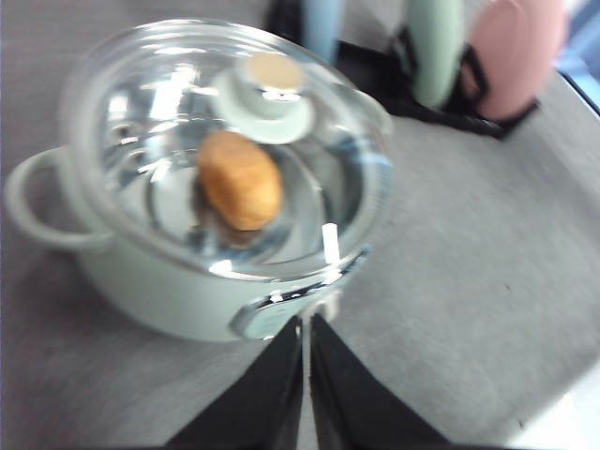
* **estimated 3D distance, the surface at (192, 219) to the surface at (512, 234) (cm):** 43.2
* **closest between the surface at (75, 179) and the surface at (18, 114):** surface at (75, 179)
* **camera depth of the surface at (512, 234) (cm):** 58.6
* **distance from camera to the surface at (362, 123) (cm):** 38.7
* **the surface at (160, 77) camera range (cm):** 35.5
* **the surface at (192, 219) vs the surface at (573, 217) farther:** surface at (573, 217)
